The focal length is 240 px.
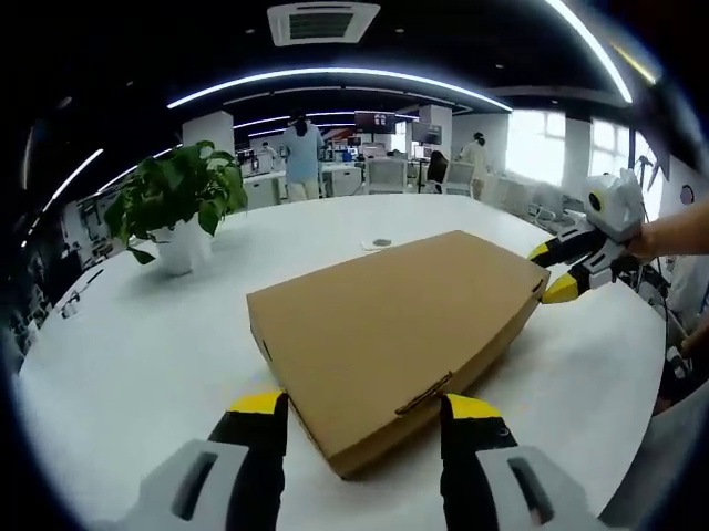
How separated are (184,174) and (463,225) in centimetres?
72.8

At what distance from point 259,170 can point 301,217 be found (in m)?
5.000

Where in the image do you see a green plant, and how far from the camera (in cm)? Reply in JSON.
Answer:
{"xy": [177, 198], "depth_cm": 30.9}

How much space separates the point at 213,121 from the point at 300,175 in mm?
3848

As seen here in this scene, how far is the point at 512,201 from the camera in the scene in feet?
11.972

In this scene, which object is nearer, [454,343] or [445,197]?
[454,343]

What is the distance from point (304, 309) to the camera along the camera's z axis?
159mm

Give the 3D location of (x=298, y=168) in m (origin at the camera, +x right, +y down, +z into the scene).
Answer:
(-0.730, -1.315, 2.240)

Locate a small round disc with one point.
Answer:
(382, 242)

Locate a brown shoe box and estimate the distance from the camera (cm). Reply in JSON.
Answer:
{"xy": [399, 321], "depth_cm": 15.0}

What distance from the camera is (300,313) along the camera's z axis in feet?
0.511

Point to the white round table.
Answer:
(133, 354)

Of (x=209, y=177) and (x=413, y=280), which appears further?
(x=209, y=177)

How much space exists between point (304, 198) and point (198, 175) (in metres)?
2.327

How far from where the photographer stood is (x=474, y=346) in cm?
12.9

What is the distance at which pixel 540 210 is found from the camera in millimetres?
2107

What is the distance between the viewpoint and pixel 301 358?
0.123 meters

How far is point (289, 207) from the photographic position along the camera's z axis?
2.802ft

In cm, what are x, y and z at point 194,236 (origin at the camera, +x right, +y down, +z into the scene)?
(-37.4, -11.5, 40.1)

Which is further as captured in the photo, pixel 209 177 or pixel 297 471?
pixel 209 177

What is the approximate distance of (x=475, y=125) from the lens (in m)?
4.311
